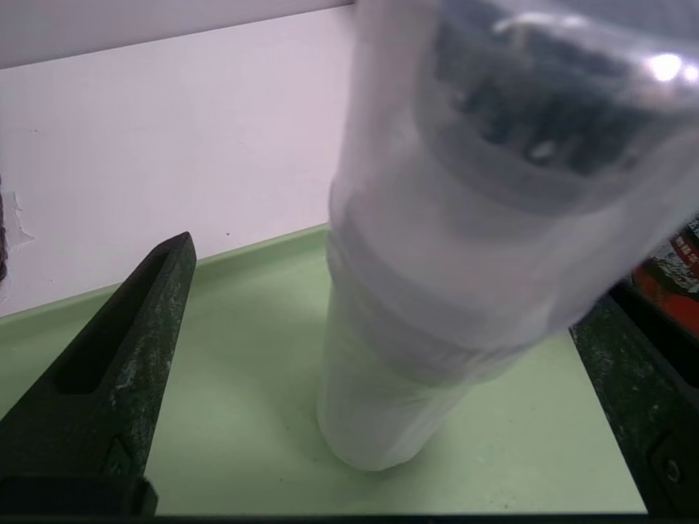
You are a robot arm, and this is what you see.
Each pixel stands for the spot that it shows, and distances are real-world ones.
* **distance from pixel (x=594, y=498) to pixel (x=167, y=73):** 275 millimeters
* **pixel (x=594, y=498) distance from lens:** 156 millimeters
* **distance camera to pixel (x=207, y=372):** 168 millimeters
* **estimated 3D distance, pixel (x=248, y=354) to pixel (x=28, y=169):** 142 millimeters
